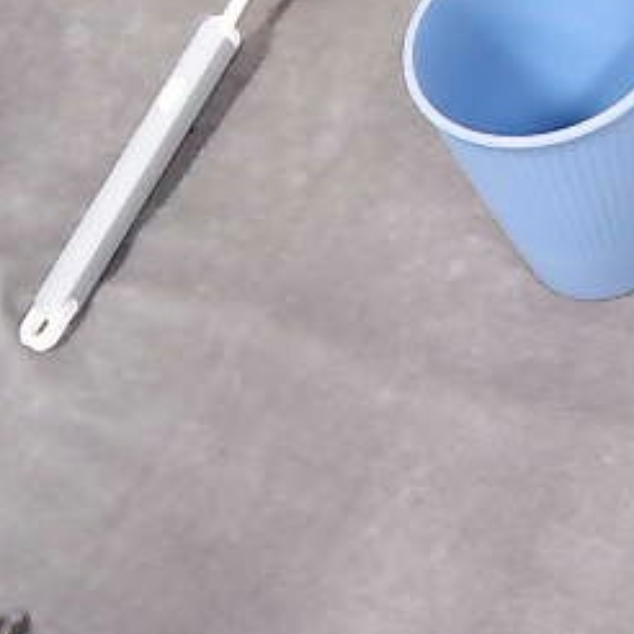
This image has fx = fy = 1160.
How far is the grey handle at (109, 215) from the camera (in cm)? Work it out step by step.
True size: about 16.5 cm
Edge pixels: (31, 346), (227, 22)
Apparent size = sqrt((227 - 31)^2 + (346 - 22)^2) = 379 px
Depth = focal length * true size / apparent size = 1160 * 16.5 / 379 = 50.5 cm
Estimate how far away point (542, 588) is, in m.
0.377
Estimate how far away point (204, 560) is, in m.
0.416
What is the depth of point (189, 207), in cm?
49.2
